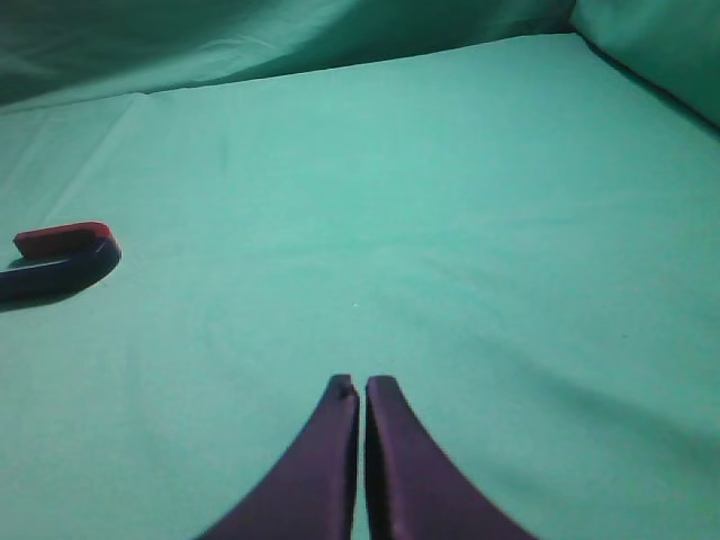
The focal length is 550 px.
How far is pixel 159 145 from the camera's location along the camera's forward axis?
1.835ft

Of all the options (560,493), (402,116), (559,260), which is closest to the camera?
(560,493)

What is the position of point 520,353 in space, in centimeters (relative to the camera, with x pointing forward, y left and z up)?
(28.9, -8.2, -5.4)

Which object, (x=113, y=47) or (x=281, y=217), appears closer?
(x=281, y=217)

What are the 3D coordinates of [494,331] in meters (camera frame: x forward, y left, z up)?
(0.304, -0.073, -0.045)

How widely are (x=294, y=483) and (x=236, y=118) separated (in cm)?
54.8

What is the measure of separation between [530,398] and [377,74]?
44.2 cm

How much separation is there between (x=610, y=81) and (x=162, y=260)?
1.378ft

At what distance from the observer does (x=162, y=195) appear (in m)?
0.48

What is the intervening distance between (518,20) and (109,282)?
0.51 meters

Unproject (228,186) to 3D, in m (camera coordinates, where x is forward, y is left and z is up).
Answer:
(0.475, 0.115, 0.055)

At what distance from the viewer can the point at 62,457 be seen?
0.28m

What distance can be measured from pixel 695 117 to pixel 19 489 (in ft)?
1.68

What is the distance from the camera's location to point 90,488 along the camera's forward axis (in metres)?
0.27

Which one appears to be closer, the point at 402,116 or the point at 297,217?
the point at 297,217

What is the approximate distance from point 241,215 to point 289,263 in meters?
0.08

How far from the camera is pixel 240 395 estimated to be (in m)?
0.30

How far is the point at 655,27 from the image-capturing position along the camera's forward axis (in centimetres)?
46.0

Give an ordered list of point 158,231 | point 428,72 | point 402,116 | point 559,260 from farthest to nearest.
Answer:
point 428,72, point 402,116, point 158,231, point 559,260

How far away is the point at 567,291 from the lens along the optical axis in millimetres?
318

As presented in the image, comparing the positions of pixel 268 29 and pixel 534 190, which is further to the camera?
pixel 268 29

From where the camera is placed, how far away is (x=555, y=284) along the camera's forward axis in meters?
0.32

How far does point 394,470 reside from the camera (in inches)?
3.08
